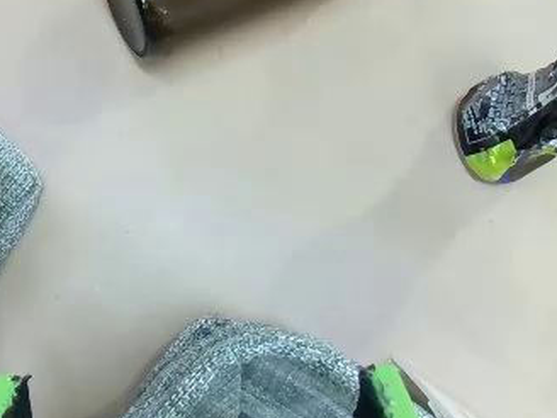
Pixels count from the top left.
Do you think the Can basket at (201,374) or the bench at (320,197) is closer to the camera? the Can basket
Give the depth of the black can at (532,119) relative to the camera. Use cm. 26.9 centimeters
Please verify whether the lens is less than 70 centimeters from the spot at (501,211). yes
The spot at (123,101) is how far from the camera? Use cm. 26.8 centimeters
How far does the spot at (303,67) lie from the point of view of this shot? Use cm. 29.7 centimeters
